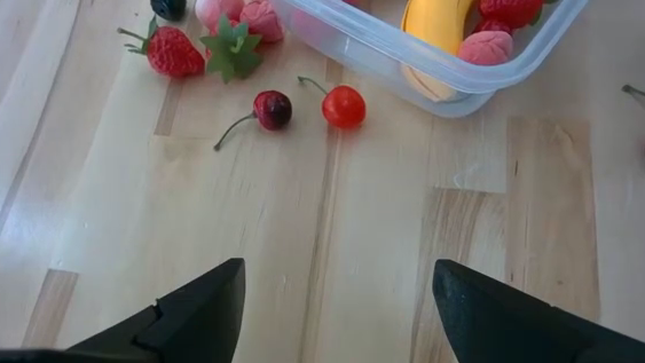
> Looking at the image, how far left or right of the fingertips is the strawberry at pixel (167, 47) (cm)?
Left 9.9 cm
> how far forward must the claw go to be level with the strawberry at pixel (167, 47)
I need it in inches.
6.2 in
